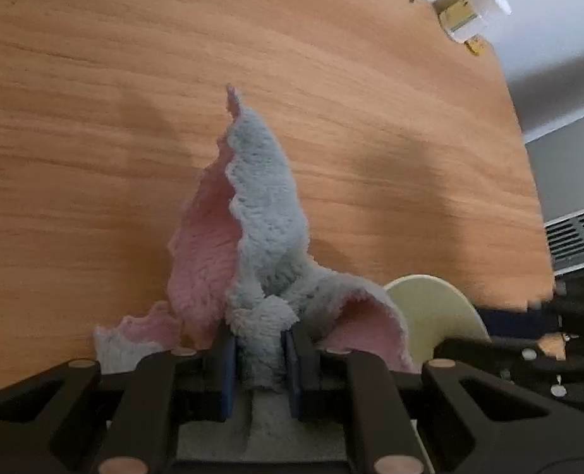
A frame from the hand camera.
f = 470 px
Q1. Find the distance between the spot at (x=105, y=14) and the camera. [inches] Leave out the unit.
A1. 8.2

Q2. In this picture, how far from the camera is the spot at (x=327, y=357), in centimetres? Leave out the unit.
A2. 10.5

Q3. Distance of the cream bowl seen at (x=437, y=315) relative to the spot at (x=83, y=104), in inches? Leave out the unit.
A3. 7.5

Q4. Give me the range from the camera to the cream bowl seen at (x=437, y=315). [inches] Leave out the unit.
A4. 8.6

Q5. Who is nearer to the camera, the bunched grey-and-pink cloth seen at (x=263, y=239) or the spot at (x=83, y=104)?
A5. bunched grey-and-pink cloth seen at (x=263, y=239)

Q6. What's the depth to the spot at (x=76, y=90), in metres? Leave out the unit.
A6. 0.191

